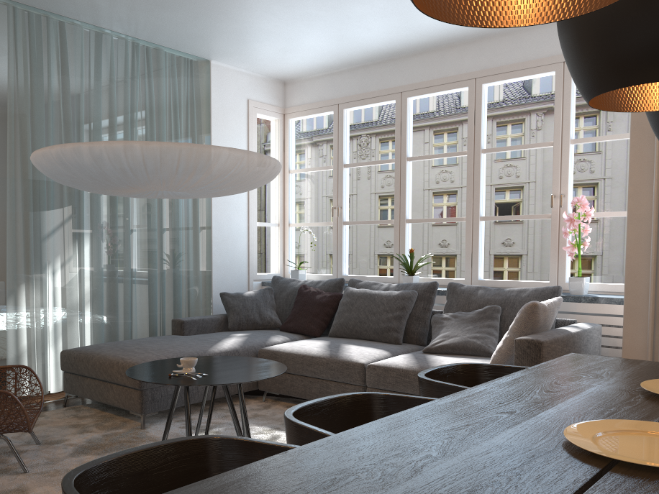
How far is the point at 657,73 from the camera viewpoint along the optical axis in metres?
1.21

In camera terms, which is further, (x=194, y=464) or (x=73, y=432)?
(x=73, y=432)

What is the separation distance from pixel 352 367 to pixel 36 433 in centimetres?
195

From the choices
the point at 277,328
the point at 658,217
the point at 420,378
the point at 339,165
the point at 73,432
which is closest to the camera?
the point at 420,378

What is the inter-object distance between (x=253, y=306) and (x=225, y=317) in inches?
10.1

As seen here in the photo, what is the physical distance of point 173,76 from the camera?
5424 mm

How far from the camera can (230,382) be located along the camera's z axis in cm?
298

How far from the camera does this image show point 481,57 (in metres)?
5.15

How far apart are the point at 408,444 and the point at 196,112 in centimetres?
473

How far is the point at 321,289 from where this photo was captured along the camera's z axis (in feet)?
17.4

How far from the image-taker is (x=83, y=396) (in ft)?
13.9

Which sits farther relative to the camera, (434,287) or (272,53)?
(272,53)

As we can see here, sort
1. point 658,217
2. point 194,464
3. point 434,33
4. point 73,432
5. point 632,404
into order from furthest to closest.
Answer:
1. point 434,33
2. point 73,432
3. point 658,217
4. point 632,404
5. point 194,464

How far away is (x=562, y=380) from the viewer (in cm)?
208

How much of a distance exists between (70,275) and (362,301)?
2.19m

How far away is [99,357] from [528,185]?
59.2m

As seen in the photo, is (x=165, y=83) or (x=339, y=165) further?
(x=339, y=165)

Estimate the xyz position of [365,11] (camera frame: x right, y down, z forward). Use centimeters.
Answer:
(25, -165, 461)

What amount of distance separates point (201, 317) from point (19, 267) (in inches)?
56.7

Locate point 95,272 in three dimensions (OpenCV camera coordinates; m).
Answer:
(-1.79, 0.19, 4.83)

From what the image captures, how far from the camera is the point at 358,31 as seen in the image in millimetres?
5039

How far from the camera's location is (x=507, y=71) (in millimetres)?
4996

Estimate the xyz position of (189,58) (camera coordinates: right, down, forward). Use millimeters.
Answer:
(-1200, -1607, 5564)
